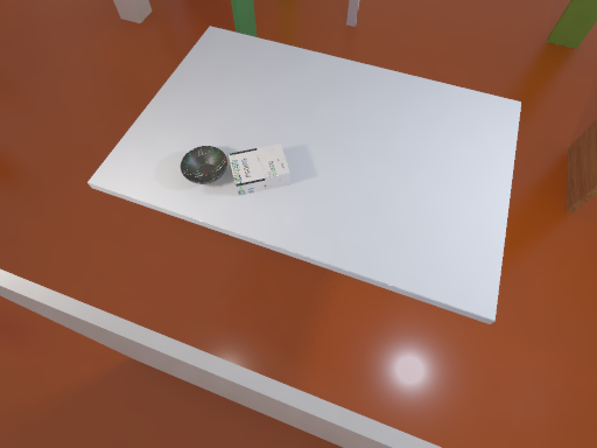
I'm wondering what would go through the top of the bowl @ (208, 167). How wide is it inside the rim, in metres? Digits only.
0.122
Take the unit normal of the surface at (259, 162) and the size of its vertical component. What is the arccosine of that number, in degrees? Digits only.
0
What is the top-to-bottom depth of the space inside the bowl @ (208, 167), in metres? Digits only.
0.038
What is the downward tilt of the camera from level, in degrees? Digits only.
61
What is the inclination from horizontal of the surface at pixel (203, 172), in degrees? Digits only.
2
